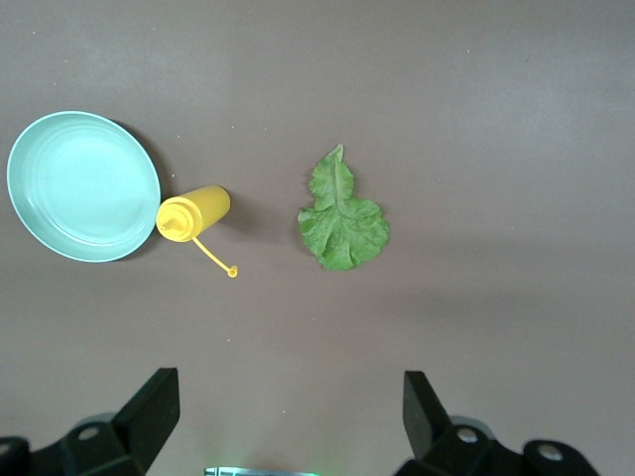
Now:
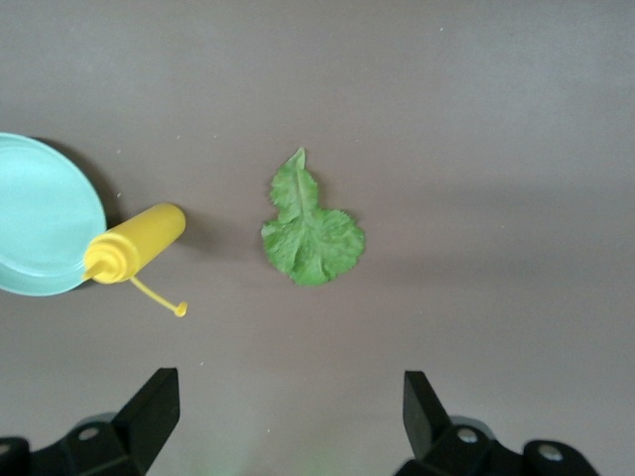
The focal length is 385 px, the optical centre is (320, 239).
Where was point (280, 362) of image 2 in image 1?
[302, 343]
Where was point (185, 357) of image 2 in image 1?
[215, 332]
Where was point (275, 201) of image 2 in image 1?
[313, 190]
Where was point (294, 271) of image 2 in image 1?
[323, 256]
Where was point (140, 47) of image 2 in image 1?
[209, 47]
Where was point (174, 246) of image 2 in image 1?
[217, 225]
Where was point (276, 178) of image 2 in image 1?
[316, 169]
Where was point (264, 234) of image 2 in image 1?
[300, 219]
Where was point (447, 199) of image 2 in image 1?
[465, 199]
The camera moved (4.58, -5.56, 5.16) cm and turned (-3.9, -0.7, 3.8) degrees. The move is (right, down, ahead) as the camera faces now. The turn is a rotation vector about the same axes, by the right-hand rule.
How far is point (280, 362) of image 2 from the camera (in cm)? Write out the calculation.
Same point in image 1: (302, 343)
Lens distortion: small
Without the rotation = (302, 343) rotated by (3.9, 0.7, -3.8) degrees = (313, 316)
Parallax in y = 316 - 362 = -46 px
Pixels from centre = 316 - 239 = 77 px
Depth = (focal length × move down - pixels from centre × move ahead) / parallax = (385 × (-5.56) - 77 × 5.16) / (-46) = (-2140.6 - 397.32) / (-46) = -2537.92 / (-46) = 55.2 cm
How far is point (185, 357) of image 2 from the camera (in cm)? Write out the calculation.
Same point in image 1: (215, 332)
Lens distortion: small
Without the rotation = (215, 332) rotated by (3.9, 0.7, -3.8) degrees = (227, 311)
Parallax in y = 311 - 357 = -46 px
Pixels from centre = 311 - 239 = 72 px
Depth = (focal length × move down - pixels from centre × move ahead) / parallax = (385 × (-5.56) - 72 × 5.16) / (-46) = (-2140.6 - 371.52) / (-46) = -2512.12 / (-46) = 54.6 cm
